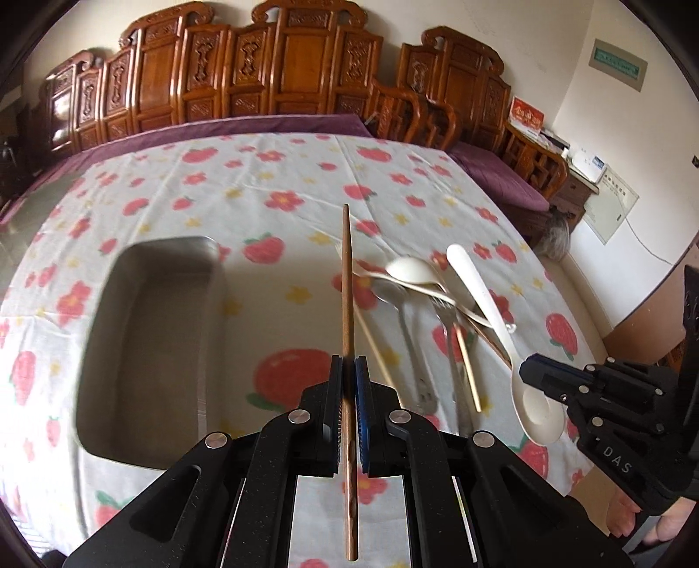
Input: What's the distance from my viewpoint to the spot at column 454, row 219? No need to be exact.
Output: I'd say 17 in.
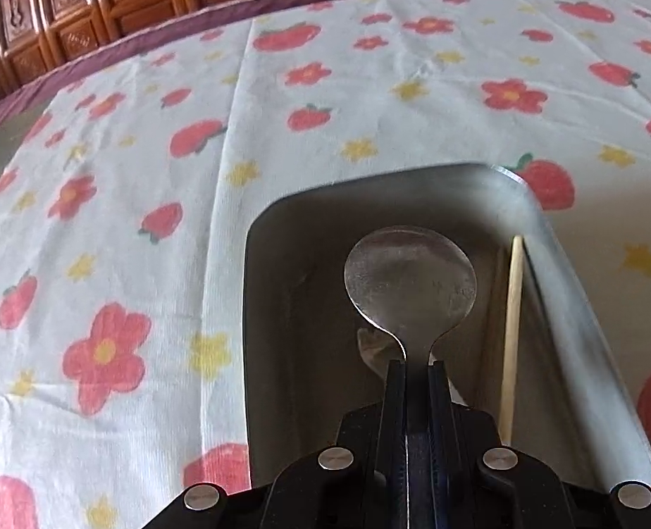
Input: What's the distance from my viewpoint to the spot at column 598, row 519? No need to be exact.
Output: I'd say 2 in.
